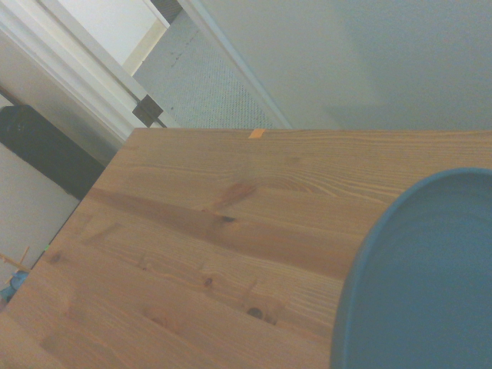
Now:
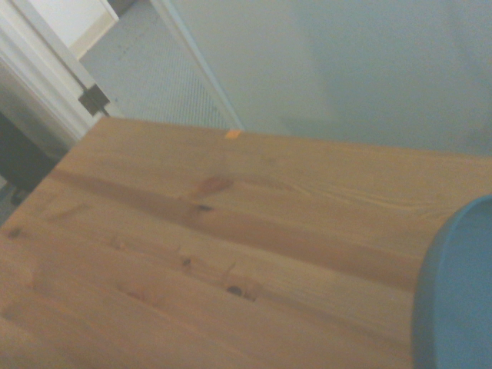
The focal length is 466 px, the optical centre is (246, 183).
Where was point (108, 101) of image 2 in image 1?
[161, 111]
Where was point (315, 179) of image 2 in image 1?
[342, 177]
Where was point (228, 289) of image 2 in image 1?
[249, 311]
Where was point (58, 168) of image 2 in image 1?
[95, 187]
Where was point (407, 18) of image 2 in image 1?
out of view
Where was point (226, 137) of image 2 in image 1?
[249, 138]
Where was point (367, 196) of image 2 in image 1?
[401, 192]
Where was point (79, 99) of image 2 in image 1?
[133, 112]
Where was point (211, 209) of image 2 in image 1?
[234, 220]
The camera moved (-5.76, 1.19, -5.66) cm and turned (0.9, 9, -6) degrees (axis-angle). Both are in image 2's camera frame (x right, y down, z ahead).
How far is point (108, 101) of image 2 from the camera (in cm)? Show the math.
Same point in image 1: (161, 111)
Lens distortion: small
Corrected for the turn = (161, 111) rotated by (-0.9, -9, 6) degrees = (91, 103)
Disparity in x = 91 - 108 = -17 px
Pixels from centre = 91 - 246 = -155 px
Depth = (focal length * move right - pixels from centre * move ahead) / disparity = (466 * (-5.76) - (-155) * (-5.66)) / (-17) = (-2684.16 - 877.3) / (-17) = -3561.46 / (-17) = 209.5 cm
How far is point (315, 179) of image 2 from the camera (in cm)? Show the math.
Same point in image 1: (342, 177)
Lens distortion: small
Corrected for the turn = (342, 177) rotated by (-0.9, -9, 6) degrees = (267, 190)
Disparity in x = 267 - 315 = -48 px
Pixels from centre = 267 - 246 = 21 px
Depth = (focal length * move right - pixels from centre * move ahead) / disparity = (466 * (-5.76) - 21 * (-5.66)) / (-48) = (-2684.16 - (-118.86)) / (-48) = -2565.3 / (-48) = 53.4 cm
